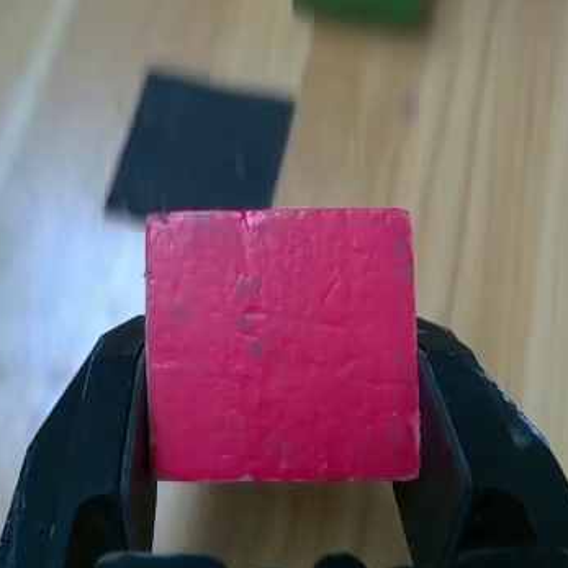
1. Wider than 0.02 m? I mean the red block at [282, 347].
yep
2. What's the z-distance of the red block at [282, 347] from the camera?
I'd estimate 10 cm.
